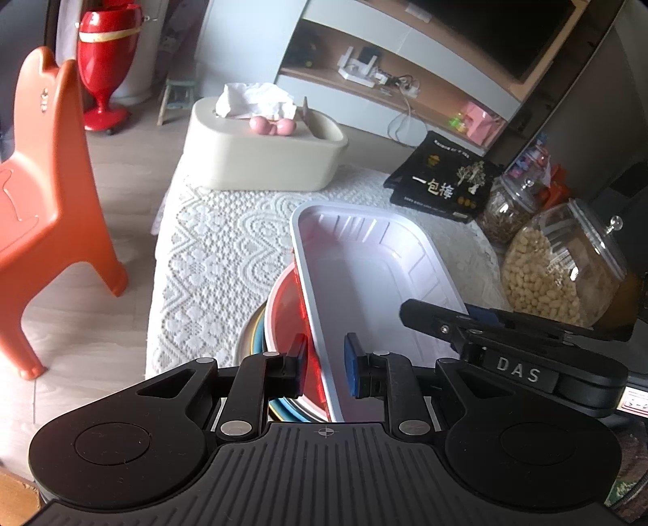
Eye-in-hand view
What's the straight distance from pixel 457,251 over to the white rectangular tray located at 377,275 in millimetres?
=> 404
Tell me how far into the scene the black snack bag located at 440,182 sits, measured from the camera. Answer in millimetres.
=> 564
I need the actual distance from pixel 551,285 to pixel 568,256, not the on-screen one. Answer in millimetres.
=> 75
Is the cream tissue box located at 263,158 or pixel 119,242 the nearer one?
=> cream tissue box located at 263,158
